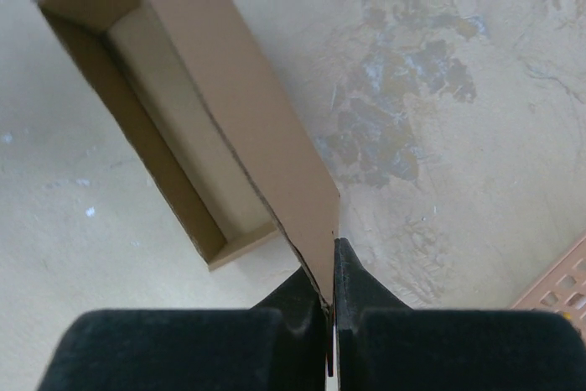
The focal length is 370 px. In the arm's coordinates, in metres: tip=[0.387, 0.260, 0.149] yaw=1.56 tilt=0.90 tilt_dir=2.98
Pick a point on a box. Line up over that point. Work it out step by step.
Box: at (184, 108)
Going straight down, the gripper lands at: (301, 224)
Error right in the image ≈ -0.086 m
Error up in the image ≈ 0.084 m
Image right, in the arm's axes = (cos(yaw), sin(yaw)) = (cos(1.56), sin(1.56)) = (0.011, 1.000)
Image up, in the arm's axes = (-sin(yaw), cos(yaw)) = (-1.000, 0.011)
Move = error right × image right + error up × image up = -0.086 × (0.011, 1.000) + 0.084 × (-1.000, 0.011) = (-0.085, -0.085) m
Target = tip + move = (0.387, 0.260) + (-0.085, -0.085) = (0.302, 0.175) m
Distance to move = √((-0.085)² + (-0.085)²) = 0.120 m
Already lined up (within 0.02 m)? 0.120 ≥ 0.02, so no
